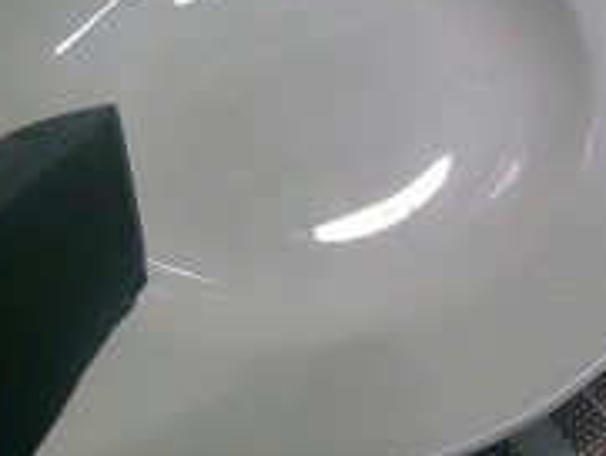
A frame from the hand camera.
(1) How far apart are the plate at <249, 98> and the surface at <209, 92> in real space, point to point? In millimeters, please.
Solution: 11 mm
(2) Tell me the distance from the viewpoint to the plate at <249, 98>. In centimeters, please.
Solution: 19.9 cm
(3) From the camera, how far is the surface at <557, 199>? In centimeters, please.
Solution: 16.4 cm
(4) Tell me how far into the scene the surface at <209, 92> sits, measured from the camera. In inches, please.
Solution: 7.9 in
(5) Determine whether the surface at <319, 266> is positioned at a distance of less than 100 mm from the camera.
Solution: no
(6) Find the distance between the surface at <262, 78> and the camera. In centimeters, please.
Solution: 20.2 cm
